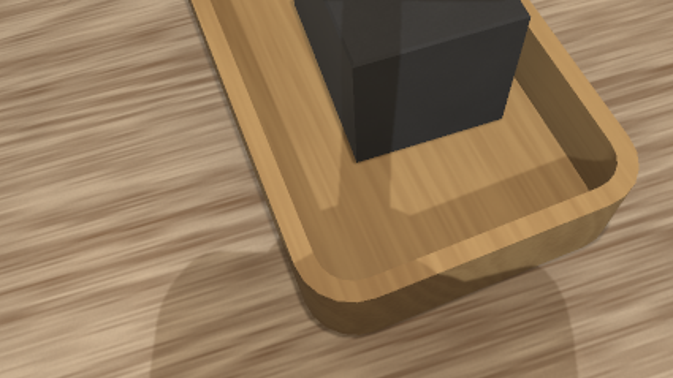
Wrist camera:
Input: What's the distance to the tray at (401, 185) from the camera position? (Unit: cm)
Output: 21.5 cm
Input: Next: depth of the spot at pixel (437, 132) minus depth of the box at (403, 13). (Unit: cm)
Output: 3.5 cm
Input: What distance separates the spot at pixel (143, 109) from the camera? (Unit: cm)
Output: 23.8 cm
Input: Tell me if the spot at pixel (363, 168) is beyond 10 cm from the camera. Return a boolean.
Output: true
